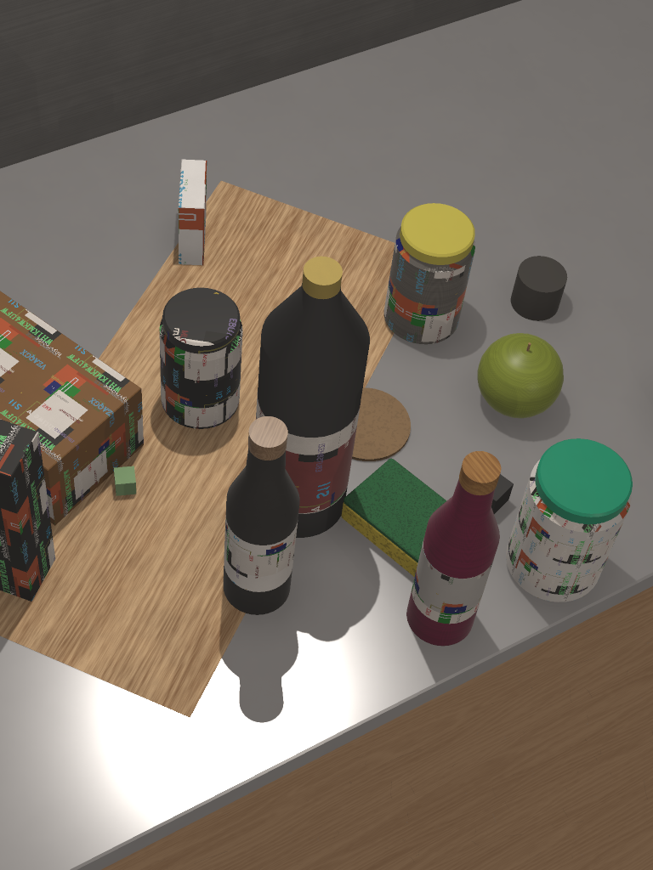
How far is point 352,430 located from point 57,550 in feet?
0.960

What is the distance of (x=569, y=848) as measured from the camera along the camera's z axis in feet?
6.895

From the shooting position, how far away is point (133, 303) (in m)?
1.505

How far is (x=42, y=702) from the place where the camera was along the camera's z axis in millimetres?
1237

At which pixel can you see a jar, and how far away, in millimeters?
(201,358), 1328 millimeters

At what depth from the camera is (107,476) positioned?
1.373m

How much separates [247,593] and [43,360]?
285mm

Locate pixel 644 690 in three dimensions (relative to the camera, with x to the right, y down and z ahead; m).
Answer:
(0.487, 0.391, 2.261)

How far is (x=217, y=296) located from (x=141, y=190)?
0.305 metres

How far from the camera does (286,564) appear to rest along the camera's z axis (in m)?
1.255

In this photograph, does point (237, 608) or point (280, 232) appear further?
point (280, 232)

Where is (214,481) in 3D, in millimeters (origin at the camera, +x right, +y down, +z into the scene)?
(-105, 43, 1383)

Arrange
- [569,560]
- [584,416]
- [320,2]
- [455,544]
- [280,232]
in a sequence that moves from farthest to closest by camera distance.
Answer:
[320,2]
[280,232]
[584,416]
[569,560]
[455,544]

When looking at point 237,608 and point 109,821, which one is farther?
point 237,608

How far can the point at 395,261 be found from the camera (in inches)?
56.54

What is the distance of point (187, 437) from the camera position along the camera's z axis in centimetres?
141.0

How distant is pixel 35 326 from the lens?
4.471 feet

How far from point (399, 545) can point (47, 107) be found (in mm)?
672
